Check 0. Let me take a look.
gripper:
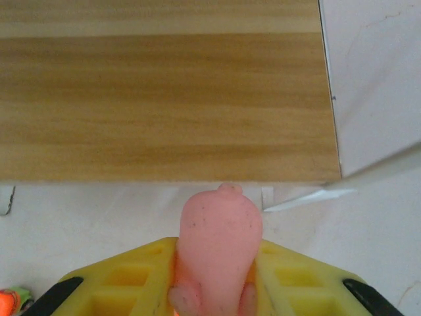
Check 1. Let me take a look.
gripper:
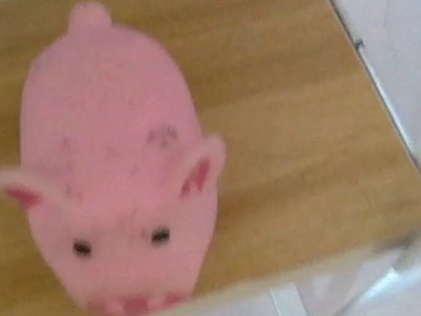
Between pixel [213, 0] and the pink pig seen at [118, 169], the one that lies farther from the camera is pixel [213, 0].
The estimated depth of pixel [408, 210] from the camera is one hundred six millimetres.
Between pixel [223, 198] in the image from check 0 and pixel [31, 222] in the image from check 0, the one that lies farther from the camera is pixel [31, 222] in the image from check 0.
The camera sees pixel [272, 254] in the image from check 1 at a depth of one hundred two millimetres.
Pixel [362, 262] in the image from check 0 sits two hundred fifty-one millimetres from the camera.
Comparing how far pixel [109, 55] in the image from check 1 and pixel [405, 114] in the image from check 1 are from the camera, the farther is pixel [405, 114] in the image from check 1.
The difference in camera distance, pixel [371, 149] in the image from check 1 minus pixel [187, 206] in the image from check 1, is twenty-two millimetres.
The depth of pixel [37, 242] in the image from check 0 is two hundred sixty-five millimetres.
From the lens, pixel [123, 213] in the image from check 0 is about two hundred seventy millimetres away.
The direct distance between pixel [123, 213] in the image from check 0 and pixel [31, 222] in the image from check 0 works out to ninety-nine millimetres.
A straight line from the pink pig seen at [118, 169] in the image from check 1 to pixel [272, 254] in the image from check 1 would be thirty-three millimetres long.
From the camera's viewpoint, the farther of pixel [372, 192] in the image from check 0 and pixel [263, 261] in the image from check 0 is pixel [372, 192] in the image from check 0.
